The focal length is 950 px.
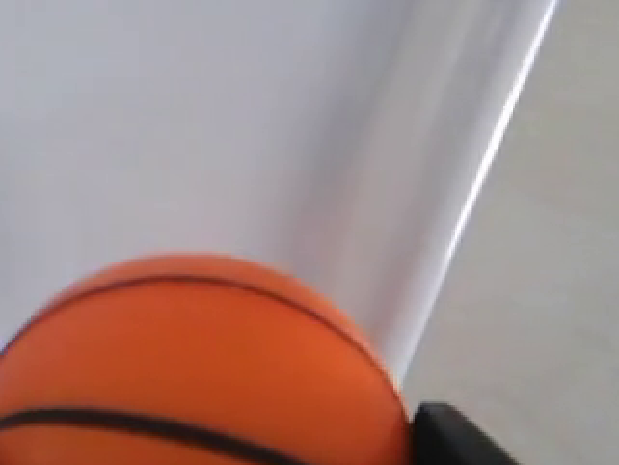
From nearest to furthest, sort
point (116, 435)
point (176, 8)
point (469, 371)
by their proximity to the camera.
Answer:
point (116, 435) < point (176, 8) < point (469, 371)

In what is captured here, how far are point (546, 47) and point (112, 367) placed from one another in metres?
0.102

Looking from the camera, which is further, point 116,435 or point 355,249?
point 355,249

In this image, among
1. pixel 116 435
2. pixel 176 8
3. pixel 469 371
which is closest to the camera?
pixel 116 435

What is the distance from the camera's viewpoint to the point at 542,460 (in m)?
0.190

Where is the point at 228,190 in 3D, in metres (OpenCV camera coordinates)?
(-0.015, -0.008, 0.171)

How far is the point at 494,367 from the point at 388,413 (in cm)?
7.6

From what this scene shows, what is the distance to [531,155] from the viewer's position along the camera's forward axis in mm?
173

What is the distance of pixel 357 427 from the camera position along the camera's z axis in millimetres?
106

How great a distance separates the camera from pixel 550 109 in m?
0.171

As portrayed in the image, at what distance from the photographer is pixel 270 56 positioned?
0.539 feet

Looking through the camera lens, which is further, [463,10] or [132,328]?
[463,10]

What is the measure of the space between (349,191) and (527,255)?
35mm

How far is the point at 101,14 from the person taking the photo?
0.528 feet

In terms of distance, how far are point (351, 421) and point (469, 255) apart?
3.06 inches

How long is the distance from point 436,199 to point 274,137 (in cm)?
3.1

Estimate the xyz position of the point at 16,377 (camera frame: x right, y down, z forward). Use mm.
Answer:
(-33, 16, 105)

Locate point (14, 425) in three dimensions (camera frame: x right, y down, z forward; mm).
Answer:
(-32, 21, 102)

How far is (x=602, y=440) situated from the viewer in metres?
0.189

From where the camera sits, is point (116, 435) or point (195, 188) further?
point (195, 188)

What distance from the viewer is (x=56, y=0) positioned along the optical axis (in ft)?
0.525

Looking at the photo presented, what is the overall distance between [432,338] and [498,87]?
0.048 m

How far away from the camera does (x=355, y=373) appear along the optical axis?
0.361 ft
